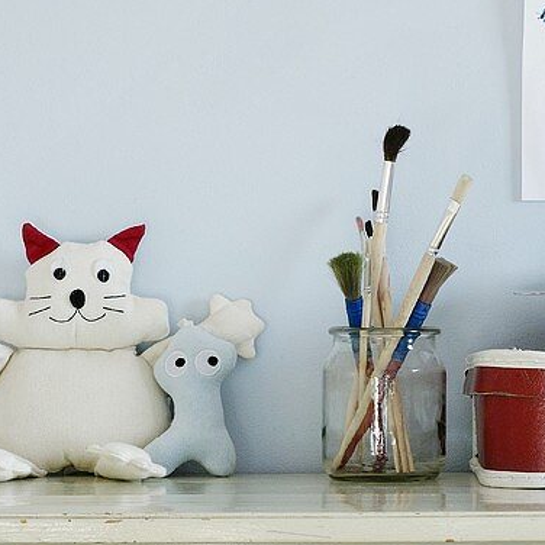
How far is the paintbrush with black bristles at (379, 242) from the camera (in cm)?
140.5
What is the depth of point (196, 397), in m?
1.467
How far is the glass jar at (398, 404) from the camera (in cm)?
139.6
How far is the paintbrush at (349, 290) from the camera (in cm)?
140.2
